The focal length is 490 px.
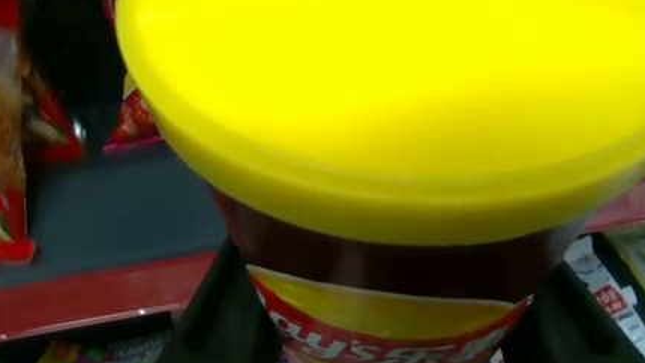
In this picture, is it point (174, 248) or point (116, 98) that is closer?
point (174, 248)

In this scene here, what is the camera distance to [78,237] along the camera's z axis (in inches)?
15.61

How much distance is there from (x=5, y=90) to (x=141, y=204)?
0.155m

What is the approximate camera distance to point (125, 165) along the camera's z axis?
1.579ft

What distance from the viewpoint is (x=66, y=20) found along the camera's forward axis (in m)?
0.538

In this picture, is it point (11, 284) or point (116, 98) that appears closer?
point (11, 284)

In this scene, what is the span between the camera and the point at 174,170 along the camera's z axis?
0.466 metres

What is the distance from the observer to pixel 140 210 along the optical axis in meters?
0.418

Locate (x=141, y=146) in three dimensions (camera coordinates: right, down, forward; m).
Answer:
(-0.184, -0.034, 0.508)

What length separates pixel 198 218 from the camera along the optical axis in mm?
400

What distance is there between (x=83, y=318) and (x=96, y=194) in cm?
12.4

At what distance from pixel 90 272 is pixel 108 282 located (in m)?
0.015

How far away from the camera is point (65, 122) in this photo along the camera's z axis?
51.0 centimetres

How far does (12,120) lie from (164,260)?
19.9 cm

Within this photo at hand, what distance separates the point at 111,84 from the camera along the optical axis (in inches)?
21.45

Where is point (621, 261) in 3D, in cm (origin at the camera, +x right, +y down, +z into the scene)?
(53.0, 14.2, 82.5)

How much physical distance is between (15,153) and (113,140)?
0.091m

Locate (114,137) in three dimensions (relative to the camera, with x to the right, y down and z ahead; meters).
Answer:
(-0.206, -0.043, 0.498)

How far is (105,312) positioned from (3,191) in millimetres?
136

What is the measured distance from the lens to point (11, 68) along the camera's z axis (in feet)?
1.495
